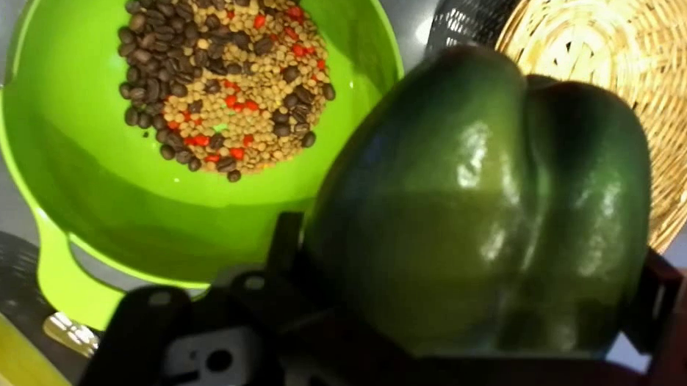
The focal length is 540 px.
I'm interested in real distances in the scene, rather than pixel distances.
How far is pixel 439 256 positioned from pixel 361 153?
0.029 meters

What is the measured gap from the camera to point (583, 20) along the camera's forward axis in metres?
0.366

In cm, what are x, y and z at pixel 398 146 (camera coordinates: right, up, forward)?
(1.2, 1.0, 11.6)

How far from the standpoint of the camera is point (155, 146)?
32.4cm

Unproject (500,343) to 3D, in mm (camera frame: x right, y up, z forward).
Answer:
(34, -33, 118)

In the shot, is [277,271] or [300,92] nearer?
[277,271]

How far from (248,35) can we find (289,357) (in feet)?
0.800

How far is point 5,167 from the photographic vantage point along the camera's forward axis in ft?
1.070

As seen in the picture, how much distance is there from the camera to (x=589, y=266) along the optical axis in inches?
4.51

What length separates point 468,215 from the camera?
0.371 feet

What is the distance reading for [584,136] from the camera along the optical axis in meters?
0.117

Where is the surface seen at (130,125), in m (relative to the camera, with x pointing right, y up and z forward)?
(-0.124, 0.039, 0.316)

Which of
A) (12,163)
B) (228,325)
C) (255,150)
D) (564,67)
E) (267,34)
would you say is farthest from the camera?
(564,67)

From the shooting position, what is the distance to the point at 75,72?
0.944 ft

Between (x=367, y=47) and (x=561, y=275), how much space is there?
193 millimetres

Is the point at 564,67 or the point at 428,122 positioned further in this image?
the point at 564,67

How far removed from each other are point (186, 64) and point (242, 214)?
95 mm

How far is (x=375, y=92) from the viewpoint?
29.0 centimetres

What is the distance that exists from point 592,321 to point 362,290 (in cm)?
5.0

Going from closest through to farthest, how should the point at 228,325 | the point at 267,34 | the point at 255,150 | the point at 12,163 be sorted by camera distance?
the point at 228,325
the point at 12,163
the point at 267,34
the point at 255,150

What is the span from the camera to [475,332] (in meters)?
0.117

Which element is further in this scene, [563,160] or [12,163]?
[12,163]

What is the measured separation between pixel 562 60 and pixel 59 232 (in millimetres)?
329
